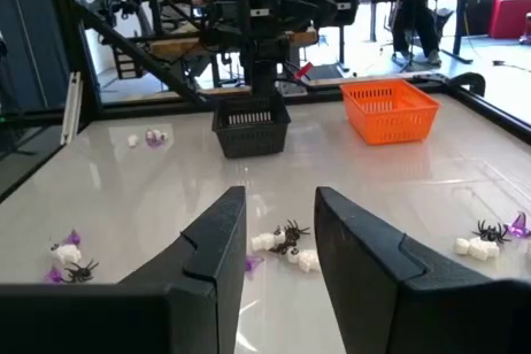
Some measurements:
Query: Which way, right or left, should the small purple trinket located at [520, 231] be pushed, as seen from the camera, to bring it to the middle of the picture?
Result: Left
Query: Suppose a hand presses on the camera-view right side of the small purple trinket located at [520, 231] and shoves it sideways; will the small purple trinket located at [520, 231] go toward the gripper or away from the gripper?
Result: Toward the gripper
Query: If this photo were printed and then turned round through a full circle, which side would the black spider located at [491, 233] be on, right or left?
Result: Right
